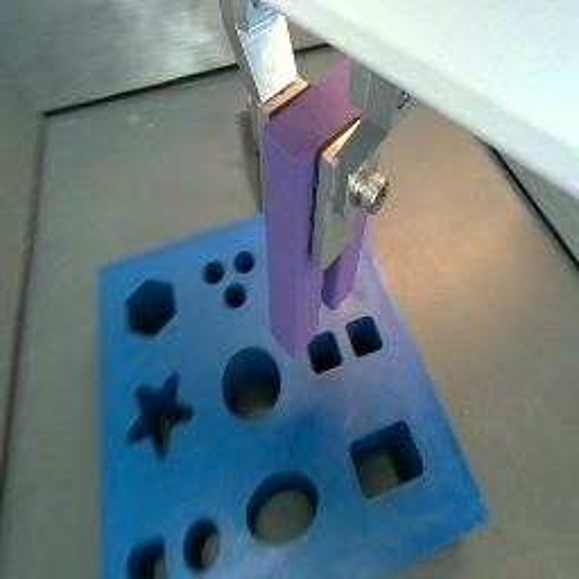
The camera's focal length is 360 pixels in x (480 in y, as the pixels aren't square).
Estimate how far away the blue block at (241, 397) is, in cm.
25.4
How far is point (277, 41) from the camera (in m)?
0.126
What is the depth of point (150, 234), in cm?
37.7
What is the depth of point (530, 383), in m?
0.300
